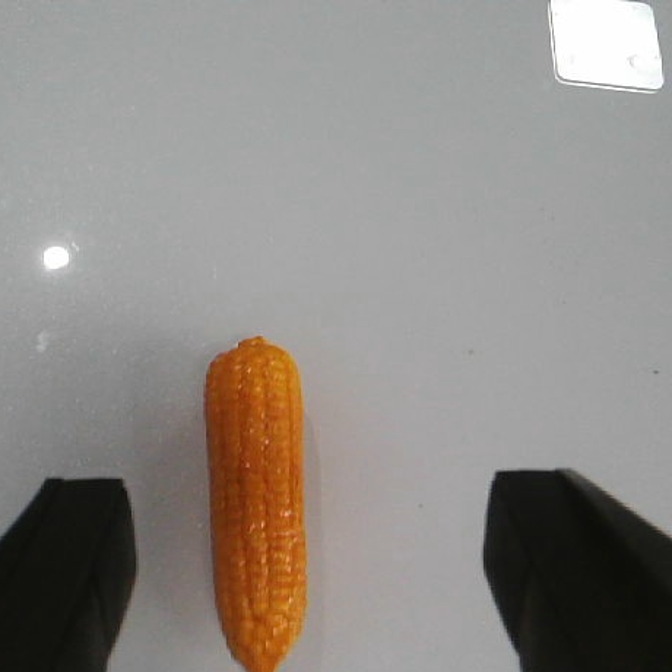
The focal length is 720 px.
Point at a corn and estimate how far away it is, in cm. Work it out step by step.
Location: (254, 386)
Endpoints: (210, 510), (302, 507)
Size in pixels = √((302 - 210)² + (510 - 507)²) = 92 px
Physical size ≈ 3.8 cm
Distance = focal length · physical size / size in pixels = 720 · 3.8 / 92 = 29.7 cm
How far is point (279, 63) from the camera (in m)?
0.431
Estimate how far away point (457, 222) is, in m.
0.400
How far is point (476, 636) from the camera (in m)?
0.317
